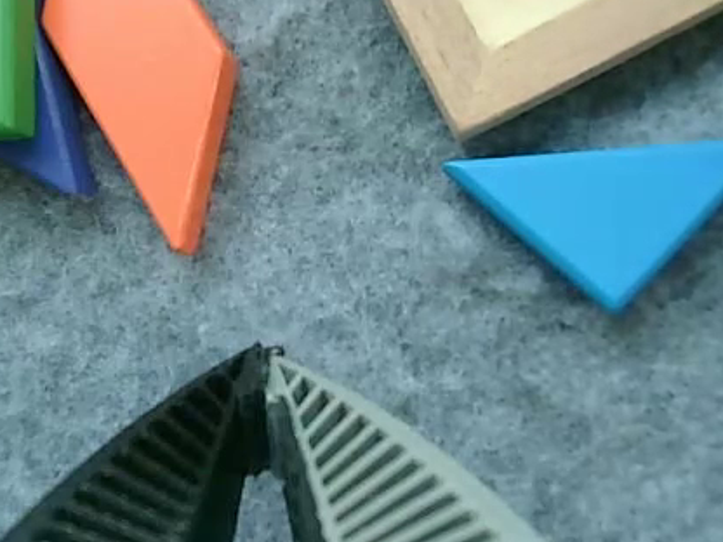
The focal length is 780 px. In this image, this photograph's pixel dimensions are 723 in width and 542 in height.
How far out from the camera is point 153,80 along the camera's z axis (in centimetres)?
12.6

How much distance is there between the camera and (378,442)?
101 mm

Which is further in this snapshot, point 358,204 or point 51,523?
point 358,204

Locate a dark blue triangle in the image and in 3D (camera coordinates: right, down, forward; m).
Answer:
[46,134], at (-0.053, -0.023, 0.129)

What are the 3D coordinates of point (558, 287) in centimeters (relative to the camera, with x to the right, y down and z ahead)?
(3.0, 0.3, 12.4)

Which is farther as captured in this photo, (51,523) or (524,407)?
(524,407)

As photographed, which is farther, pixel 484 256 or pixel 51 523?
pixel 484 256

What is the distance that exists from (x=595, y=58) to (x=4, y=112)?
9.1cm

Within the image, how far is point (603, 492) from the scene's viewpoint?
123 millimetres

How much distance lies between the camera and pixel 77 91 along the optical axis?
0.135 m

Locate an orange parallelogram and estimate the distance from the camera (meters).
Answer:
[138,66], 0.126 meters

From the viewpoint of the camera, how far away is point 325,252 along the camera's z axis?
129 mm

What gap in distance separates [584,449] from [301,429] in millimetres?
47

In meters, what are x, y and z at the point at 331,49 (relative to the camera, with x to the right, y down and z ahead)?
(-0.005, -0.037, 0.130)

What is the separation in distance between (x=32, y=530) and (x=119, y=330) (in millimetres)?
51

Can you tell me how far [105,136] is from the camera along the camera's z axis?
127 mm

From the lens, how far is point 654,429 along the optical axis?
12.2 centimetres

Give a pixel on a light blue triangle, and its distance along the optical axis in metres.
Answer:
(616,197), 0.115 metres

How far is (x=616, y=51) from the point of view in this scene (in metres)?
0.119

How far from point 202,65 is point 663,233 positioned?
74 millimetres
